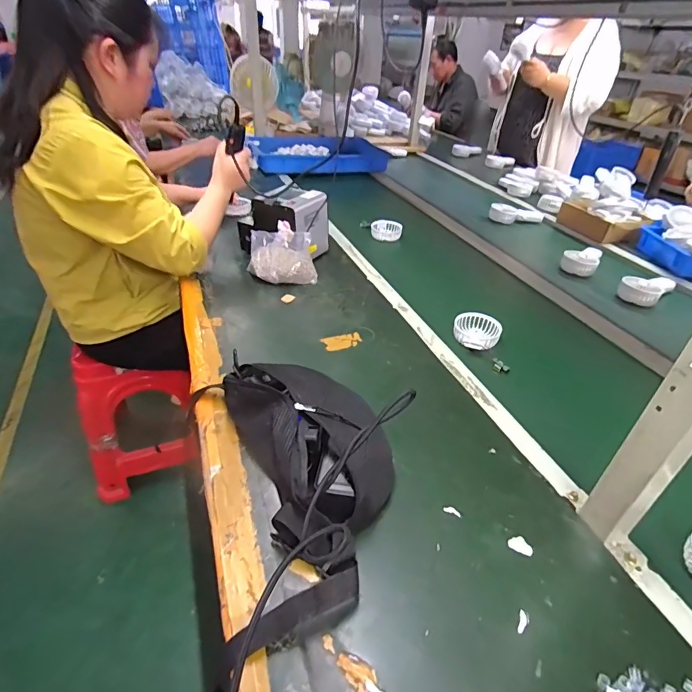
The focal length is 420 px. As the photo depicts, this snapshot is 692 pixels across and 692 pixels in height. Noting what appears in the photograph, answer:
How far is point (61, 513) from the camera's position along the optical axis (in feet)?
3.989

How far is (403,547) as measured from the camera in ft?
1.503

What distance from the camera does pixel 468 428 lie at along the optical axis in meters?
0.606

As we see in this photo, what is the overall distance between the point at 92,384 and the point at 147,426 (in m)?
0.297

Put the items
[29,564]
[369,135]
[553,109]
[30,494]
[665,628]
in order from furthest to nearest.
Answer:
[369,135]
[553,109]
[30,494]
[29,564]
[665,628]

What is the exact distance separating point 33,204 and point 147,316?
11.56 inches

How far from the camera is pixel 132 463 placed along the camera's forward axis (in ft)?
3.903

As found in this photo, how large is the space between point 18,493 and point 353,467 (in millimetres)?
1248

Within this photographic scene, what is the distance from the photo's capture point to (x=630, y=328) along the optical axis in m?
0.990

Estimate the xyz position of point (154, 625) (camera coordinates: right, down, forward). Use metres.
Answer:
(-0.454, 0.661, 1.012)

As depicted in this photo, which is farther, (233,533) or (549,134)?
(549,134)

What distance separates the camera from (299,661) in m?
0.377

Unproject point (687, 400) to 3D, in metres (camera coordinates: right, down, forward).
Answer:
(0.297, 0.047, 0.361)

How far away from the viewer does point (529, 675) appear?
369mm

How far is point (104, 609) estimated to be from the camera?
1.032 meters

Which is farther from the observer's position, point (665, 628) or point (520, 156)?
point (520, 156)

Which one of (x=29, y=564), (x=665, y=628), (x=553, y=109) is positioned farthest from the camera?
(x=553, y=109)

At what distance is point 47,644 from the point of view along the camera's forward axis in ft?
3.180

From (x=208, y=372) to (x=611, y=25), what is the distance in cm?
195.7

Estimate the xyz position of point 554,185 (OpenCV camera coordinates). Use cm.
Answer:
(78.1, -60.0, 157.3)

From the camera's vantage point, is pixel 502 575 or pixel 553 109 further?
pixel 553 109

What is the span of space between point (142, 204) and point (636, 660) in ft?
3.239

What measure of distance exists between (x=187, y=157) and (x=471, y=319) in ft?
4.254
